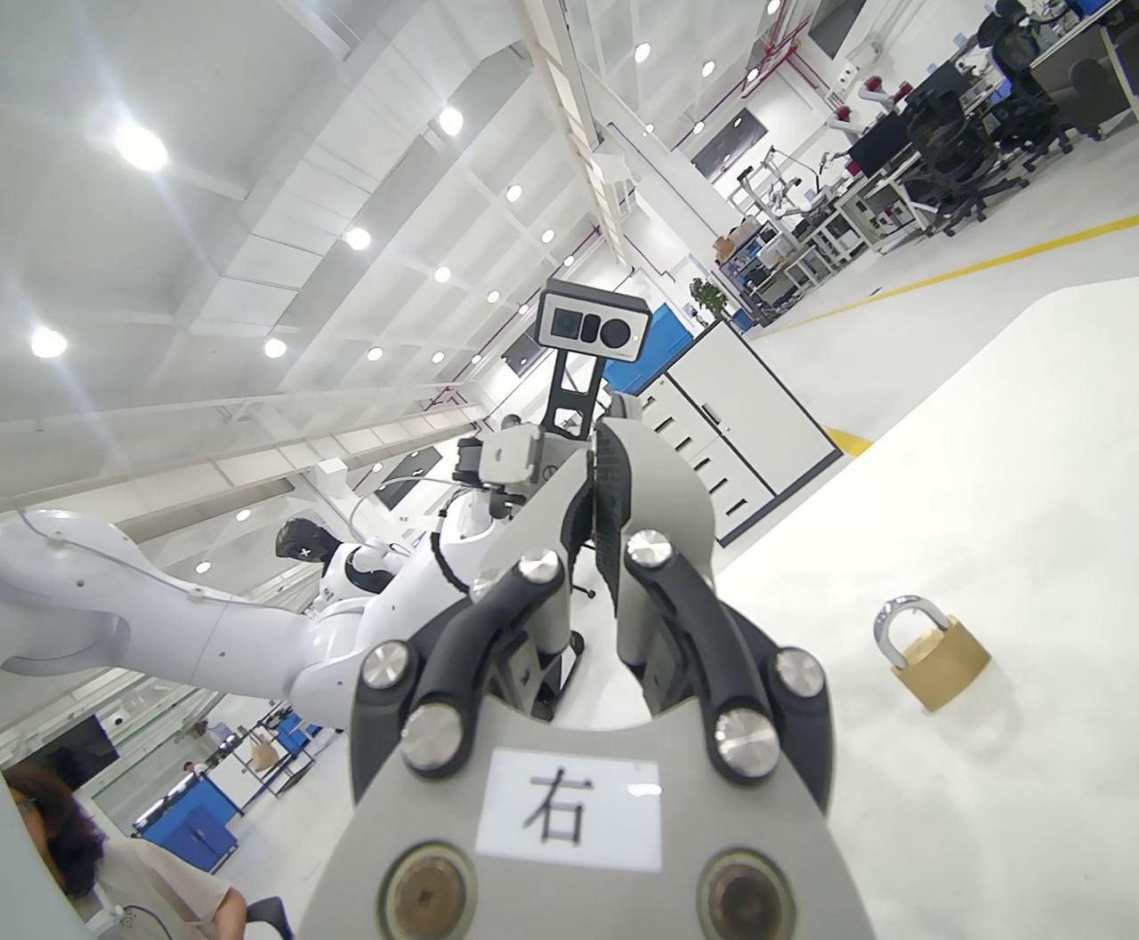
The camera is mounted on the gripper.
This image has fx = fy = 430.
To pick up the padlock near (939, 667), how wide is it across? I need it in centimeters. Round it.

approximately 4 cm

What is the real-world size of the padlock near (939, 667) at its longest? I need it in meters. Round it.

approximately 0.06 m

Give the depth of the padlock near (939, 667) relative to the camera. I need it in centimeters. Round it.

approximately 21 cm

